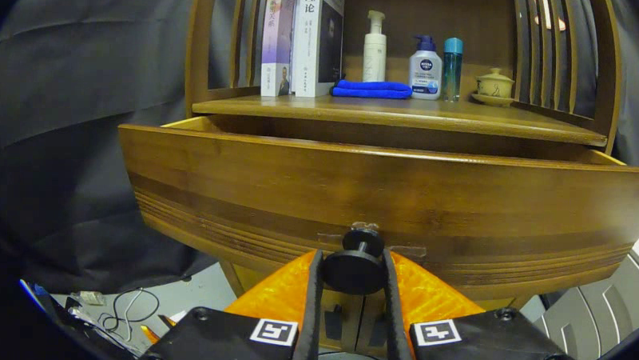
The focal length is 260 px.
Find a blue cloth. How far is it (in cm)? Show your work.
Location: (396, 90)
Endpoints: (333, 88), (411, 91)
Size in the image = sqrt((411 - 333)^2 + (91 - 88)^2) = 78 px
Real size ≈ 13.7 cm
Depth = focal length * real size / size in the image = 260 * 13.7 / 78 = 45.7 cm
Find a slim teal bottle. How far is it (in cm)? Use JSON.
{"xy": [453, 45], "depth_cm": 45.2}
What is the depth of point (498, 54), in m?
0.523
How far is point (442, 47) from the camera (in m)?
0.547
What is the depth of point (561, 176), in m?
0.135
